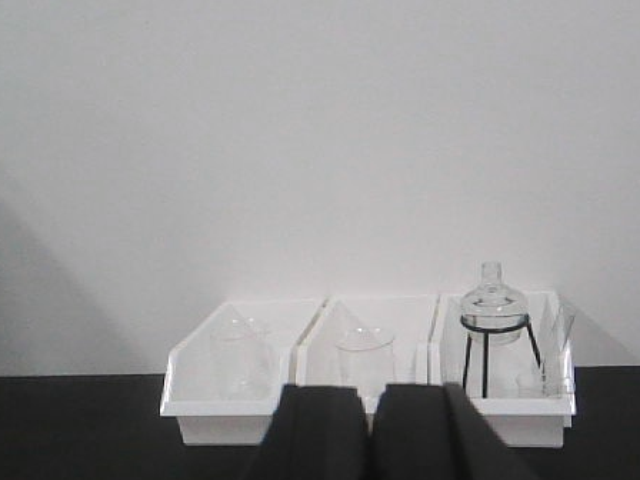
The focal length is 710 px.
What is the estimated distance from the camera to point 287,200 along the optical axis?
984 millimetres

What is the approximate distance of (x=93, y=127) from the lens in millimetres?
1020

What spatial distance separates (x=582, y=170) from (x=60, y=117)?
0.717 meters

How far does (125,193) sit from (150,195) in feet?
0.127

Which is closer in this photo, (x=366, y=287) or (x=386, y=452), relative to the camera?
(x=386, y=452)

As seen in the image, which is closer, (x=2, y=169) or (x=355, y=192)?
(x=355, y=192)

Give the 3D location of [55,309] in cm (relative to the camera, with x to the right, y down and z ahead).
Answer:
(-40.1, 10.6, 110.9)

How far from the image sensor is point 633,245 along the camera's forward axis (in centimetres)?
89.5

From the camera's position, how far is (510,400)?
746mm

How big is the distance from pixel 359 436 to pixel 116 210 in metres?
0.992

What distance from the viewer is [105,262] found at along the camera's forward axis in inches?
42.14

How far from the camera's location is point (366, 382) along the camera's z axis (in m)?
0.838

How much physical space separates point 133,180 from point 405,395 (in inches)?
37.76

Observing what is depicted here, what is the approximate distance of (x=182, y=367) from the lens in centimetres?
87.6

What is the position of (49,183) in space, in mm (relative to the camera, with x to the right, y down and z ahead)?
(-390, -82, 1057)

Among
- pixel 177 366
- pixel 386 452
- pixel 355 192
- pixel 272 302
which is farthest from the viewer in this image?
pixel 272 302

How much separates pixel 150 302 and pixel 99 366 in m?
0.144

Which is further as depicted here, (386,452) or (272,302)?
(272,302)

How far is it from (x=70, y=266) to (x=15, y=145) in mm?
190

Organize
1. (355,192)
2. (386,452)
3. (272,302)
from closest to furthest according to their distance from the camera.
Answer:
(386,452) < (355,192) < (272,302)

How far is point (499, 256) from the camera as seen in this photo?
939 mm

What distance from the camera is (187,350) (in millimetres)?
896

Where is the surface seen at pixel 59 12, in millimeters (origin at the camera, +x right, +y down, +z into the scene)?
(-350, -308, 988)
